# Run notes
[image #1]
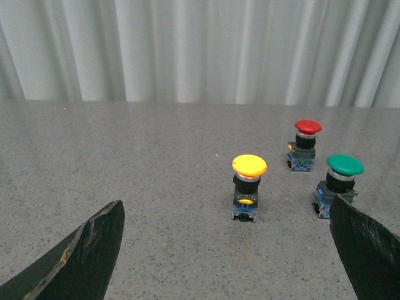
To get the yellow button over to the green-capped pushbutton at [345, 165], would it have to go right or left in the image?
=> Right
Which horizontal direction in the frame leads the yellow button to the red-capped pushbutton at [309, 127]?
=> Right
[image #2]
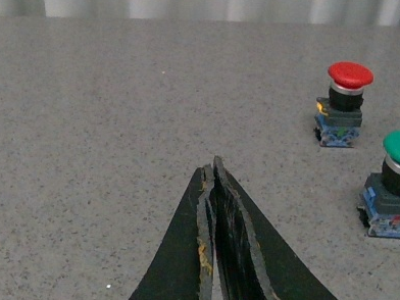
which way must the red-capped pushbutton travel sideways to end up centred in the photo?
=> Left
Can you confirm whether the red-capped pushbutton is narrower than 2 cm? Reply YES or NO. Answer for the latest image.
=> NO
